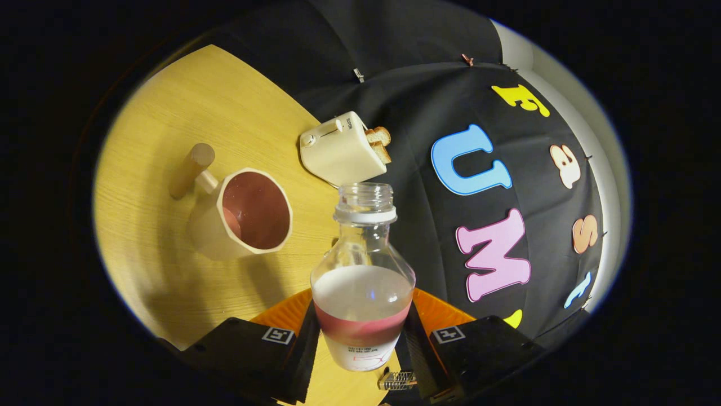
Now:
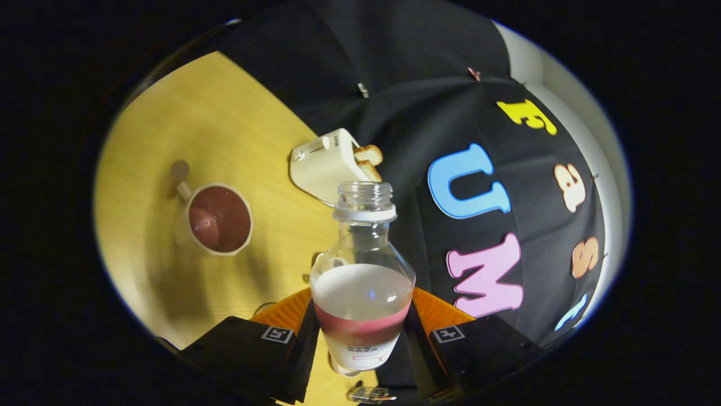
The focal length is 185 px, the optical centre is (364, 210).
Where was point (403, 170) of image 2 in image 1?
[406, 151]
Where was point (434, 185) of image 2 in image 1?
[438, 164]
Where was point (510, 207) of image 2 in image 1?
[511, 184]
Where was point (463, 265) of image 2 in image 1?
[472, 241]
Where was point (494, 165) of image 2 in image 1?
[494, 144]
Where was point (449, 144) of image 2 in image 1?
[449, 125]
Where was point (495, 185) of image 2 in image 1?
[496, 163]
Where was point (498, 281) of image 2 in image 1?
[505, 255]
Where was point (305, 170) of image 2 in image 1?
[316, 154]
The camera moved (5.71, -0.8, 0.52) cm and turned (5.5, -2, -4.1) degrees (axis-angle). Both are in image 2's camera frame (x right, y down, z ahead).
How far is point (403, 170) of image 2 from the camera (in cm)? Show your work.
Same point in image 1: (406, 151)
Lens distortion: too large to triangulate
Estimated depth ≈ 71.6 cm
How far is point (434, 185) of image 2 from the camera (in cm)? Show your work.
Same point in image 1: (438, 164)
Lens distortion: too large to triangulate
Estimated depth ≈ 65.5 cm
